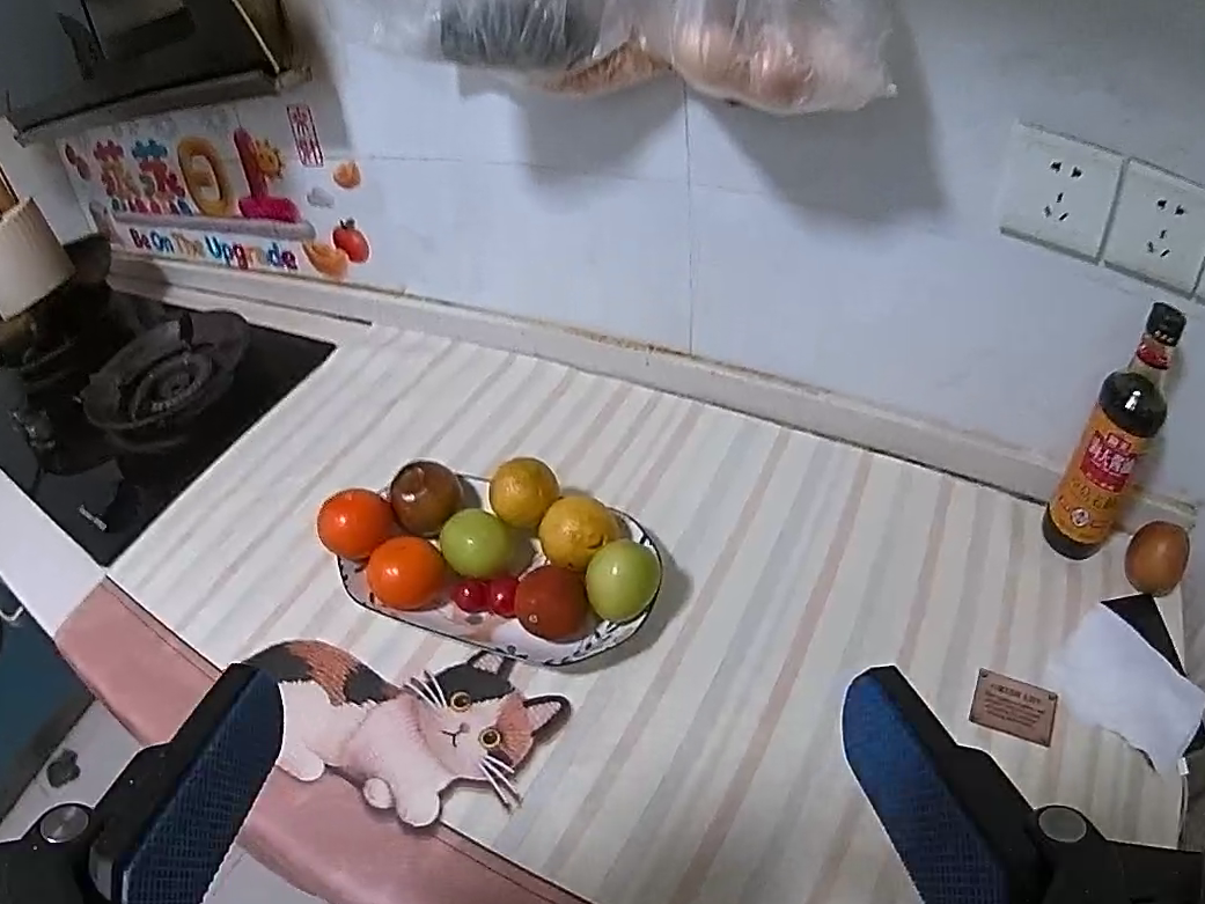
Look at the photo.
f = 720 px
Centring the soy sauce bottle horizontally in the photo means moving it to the left.
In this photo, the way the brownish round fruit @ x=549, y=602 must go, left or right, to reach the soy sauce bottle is right.
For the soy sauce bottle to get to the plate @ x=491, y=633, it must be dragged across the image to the left.
